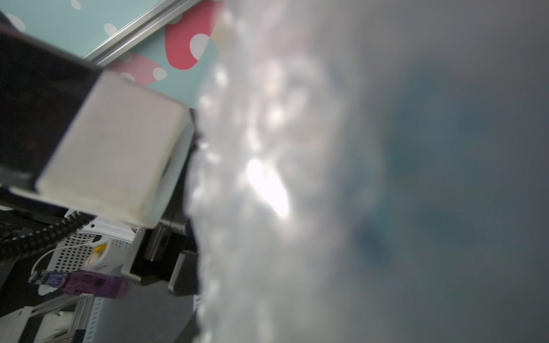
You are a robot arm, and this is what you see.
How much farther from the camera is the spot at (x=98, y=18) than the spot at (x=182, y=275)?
28.0cm.
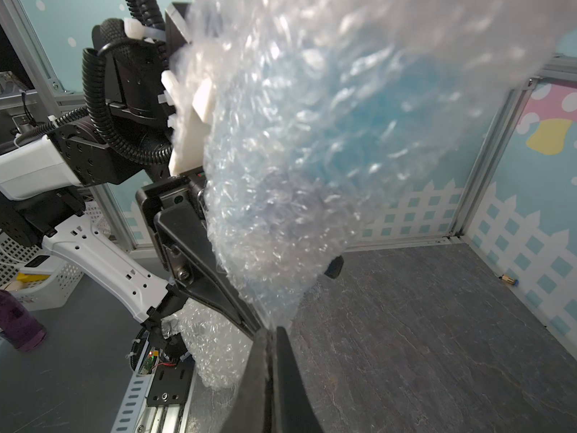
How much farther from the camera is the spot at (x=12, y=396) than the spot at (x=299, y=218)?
36.0cm.
